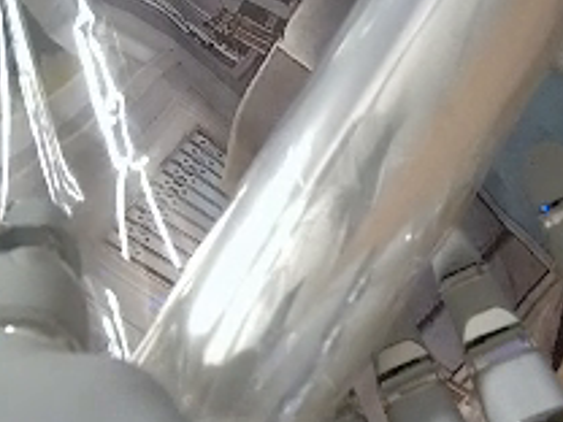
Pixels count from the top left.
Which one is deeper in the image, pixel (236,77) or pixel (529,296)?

Pixel (236,77), by depth.

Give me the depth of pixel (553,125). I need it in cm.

68.7 cm.

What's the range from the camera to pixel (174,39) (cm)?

Pixel (174,39) sits about 65.3 cm away.

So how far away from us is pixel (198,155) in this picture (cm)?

I'd estimate 58.8 cm.

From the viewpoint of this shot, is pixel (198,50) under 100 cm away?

yes

